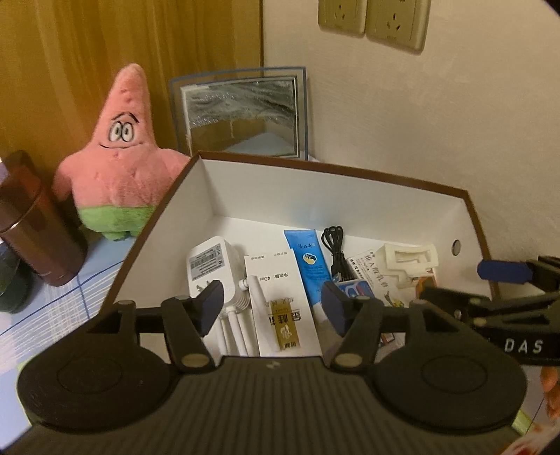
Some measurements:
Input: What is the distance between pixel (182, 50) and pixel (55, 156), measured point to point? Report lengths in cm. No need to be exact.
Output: ~26 centimetres
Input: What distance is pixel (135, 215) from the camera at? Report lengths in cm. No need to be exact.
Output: ~31 centimetres
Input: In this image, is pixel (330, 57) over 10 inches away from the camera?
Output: Yep
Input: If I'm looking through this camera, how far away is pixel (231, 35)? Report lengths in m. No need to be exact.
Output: ~0.37 metres
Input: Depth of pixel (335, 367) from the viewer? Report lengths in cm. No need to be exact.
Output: ~6 centimetres
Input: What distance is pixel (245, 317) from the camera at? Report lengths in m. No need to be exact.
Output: ~0.26 metres
